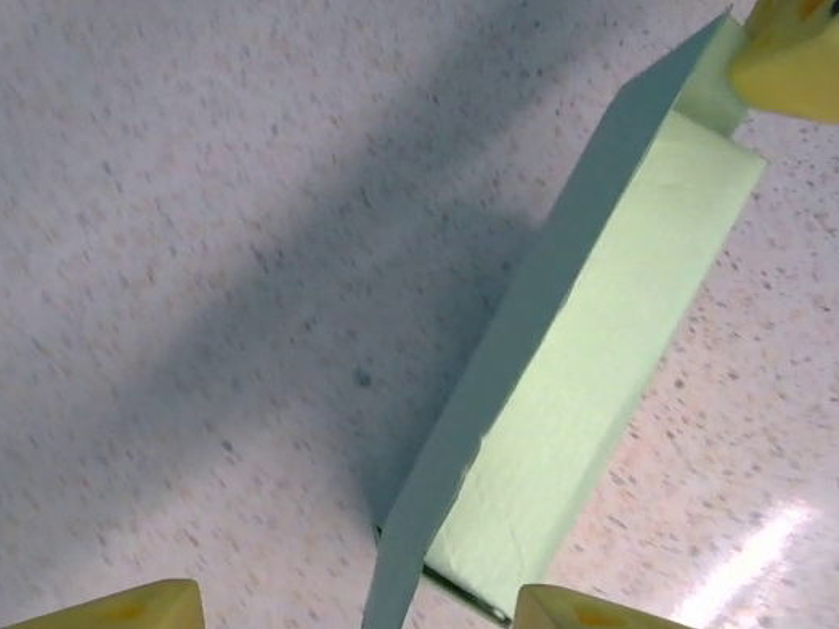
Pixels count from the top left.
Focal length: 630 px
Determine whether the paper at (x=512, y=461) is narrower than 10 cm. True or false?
true
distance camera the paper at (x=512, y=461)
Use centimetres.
15.5 cm
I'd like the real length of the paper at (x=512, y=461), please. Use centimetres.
15.4 cm
